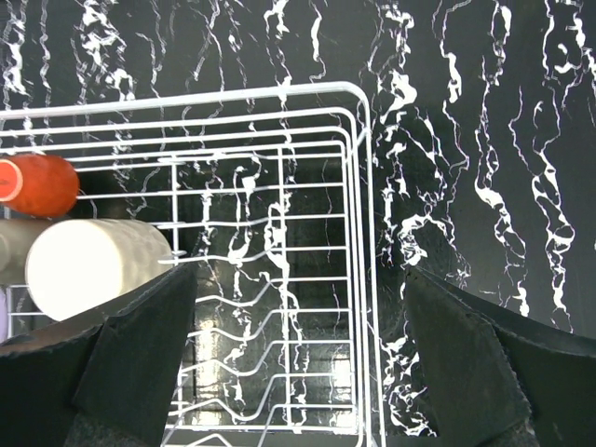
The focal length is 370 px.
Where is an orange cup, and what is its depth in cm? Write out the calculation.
Position in the image: (38, 183)
Edge pixels: (39, 155), (39, 216)
Span in the image = 216 - 155 = 61 px
Real span: about 6.0 cm
Depth = focal length * real span / span in the image = 370 * 6.0 / 61 = 36.4 cm
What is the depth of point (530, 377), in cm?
6.7
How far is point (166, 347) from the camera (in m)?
0.117
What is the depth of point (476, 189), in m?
0.364
